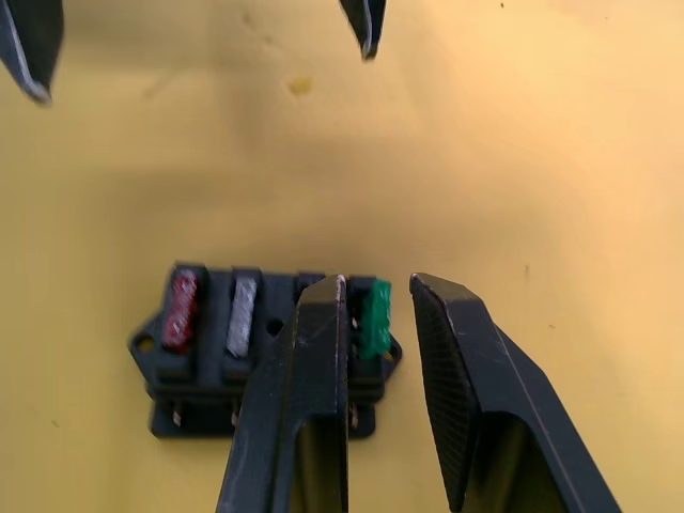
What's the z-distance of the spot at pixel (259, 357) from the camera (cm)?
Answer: Approximately 10.8 centimeters.
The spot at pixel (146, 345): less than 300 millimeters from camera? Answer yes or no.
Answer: yes
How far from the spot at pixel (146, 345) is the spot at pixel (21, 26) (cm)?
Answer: Straight line: 8.2 centimeters.
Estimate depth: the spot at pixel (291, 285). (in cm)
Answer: The depth is 12.3 centimeters.
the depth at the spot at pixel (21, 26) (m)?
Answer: It's about 0.084 meters away.
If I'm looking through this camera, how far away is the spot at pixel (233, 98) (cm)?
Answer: 17.9 centimeters.
